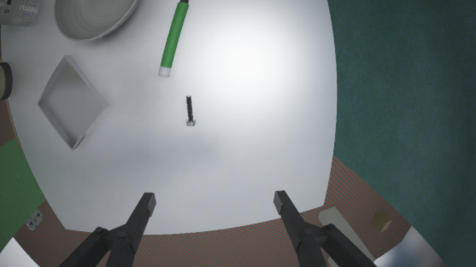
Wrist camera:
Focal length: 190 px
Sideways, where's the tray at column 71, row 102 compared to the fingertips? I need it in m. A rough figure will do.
0.25 metres left
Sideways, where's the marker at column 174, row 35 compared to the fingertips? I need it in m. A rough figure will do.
0.05 metres left
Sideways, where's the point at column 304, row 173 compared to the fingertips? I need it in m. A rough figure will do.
0.18 metres right
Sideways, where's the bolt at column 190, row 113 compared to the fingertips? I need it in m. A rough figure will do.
0.03 metres left
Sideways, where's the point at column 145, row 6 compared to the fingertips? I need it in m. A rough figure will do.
0.10 metres left
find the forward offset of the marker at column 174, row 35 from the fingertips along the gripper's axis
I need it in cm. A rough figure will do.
Roughly 15 centimetres
